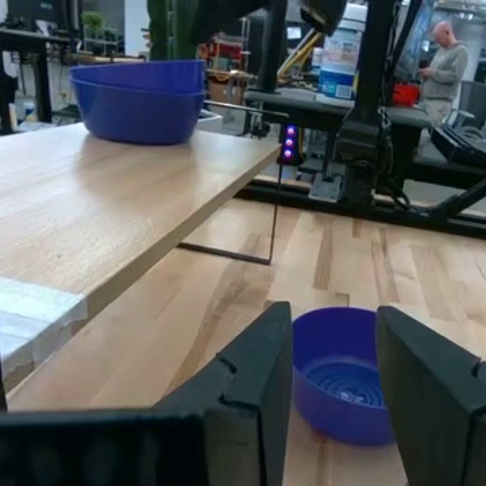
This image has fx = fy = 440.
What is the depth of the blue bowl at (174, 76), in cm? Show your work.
Physical span ≈ 11.8 cm
Opposite edges: (70, 76), (204, 76)
Span in the image = 204 - 70 = 134 px
Depth = focal length × physical span / span in the image = 440 × 11.8 / 134 = 38.7 cm
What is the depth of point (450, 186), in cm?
109.8
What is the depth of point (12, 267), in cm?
17.0
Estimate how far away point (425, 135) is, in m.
1.316
